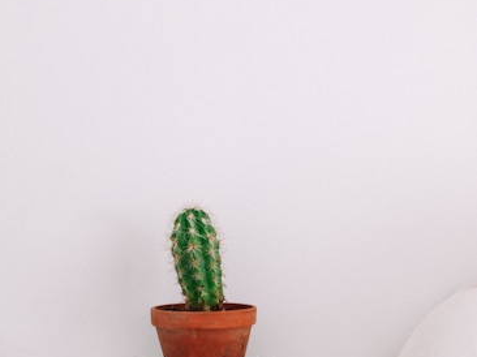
**Question:** how far apart the terracotta pot at x=203, y=339 and the green cactus at x=197, y=259
**Answer:** 10 cm.

**Question:** From the camera's point of view, is the green cactus at x=197, y=259 more than 200 cm away? (Y/N)
**Answer:** N.

**Question:** What's the z-distance of the terracotta pot from the camera?
**Answer:** 167 cm.

**Question:** Distance, the potted plant at x=202, y=306 to the surface at x=68, y=133?
**Answer:** 33 cm.

**Question:** the depth at the surface at x=81, y=99?
**Answer:** 187 cm.

**Question:** Find the distance between the potted plant and the camera.
**Answer:** 169 cm.

